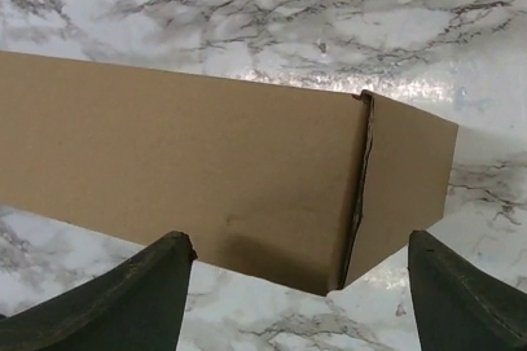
depth at the cardboard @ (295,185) (mm) = 167
the cardboard sideways distance from gripper (mm) = 1 left
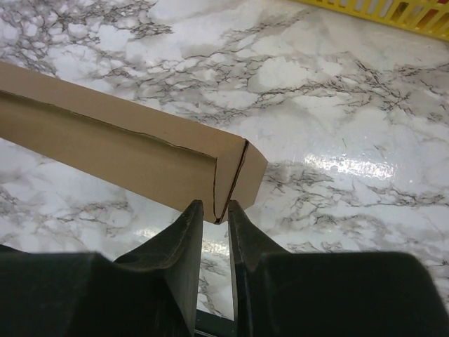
depth at the yellow basket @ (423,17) (mm) = 297
the cardboard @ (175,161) sideways distance from gripper (mm) = 31 left
